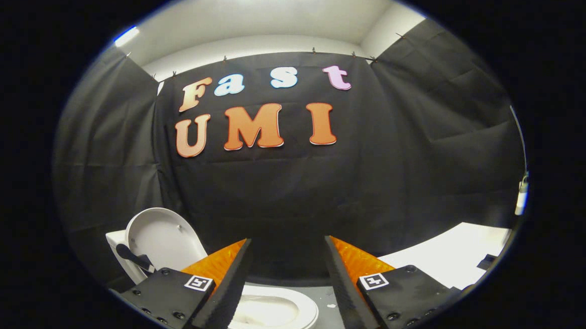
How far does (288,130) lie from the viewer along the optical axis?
43.18 inches

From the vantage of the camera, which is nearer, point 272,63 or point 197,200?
point 197,200

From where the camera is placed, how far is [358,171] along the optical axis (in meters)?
1.050

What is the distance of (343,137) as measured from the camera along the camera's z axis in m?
1.087

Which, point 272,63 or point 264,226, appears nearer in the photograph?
point 264,226

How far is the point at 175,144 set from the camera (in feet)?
3.692

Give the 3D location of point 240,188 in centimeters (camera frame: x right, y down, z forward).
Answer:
(-35.4, 18.0, 105.4)

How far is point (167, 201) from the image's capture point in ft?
3.458

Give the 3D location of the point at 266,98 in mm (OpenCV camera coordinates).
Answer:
(-196, -573, 1137)

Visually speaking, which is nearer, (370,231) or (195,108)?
(370,231)

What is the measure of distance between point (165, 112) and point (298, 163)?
142.6 centimetres

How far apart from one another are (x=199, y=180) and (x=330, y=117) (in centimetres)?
109.2

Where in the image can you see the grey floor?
(328, 315)

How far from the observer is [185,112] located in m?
1.164

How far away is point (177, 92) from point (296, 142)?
4.566 feet

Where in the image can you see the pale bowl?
[264, 312]

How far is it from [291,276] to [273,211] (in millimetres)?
640

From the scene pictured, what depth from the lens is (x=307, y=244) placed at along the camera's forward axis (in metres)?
0.995

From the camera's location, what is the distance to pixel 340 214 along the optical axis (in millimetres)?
1015

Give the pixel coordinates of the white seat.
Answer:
[298, 315]
